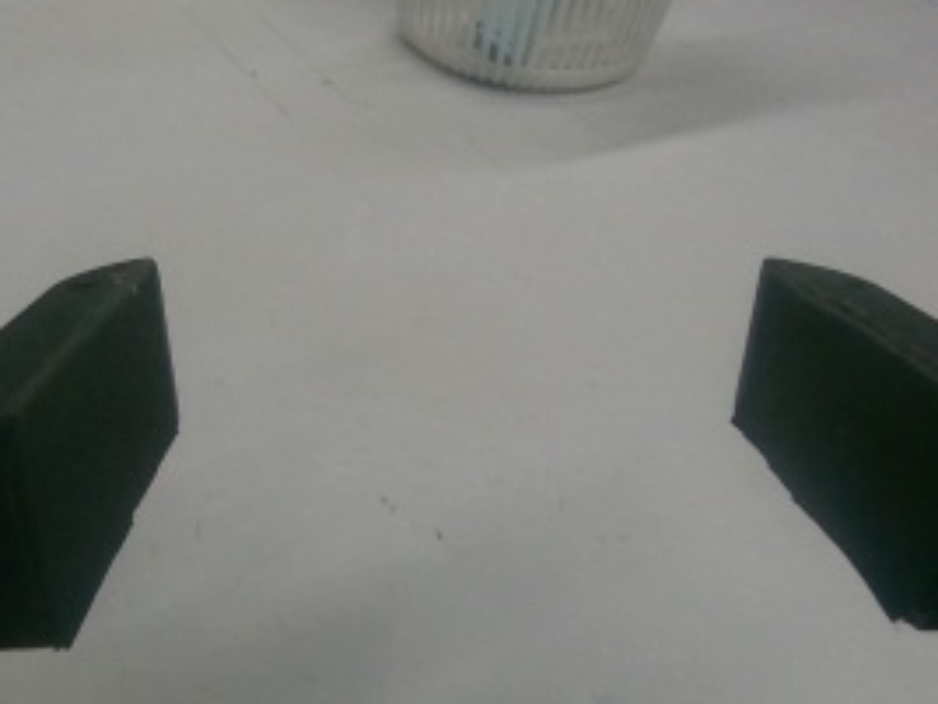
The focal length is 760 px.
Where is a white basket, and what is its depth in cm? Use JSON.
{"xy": [530, 8], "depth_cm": 31.0}
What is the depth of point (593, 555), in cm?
17.6
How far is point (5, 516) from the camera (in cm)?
6.9
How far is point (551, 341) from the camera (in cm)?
22.6
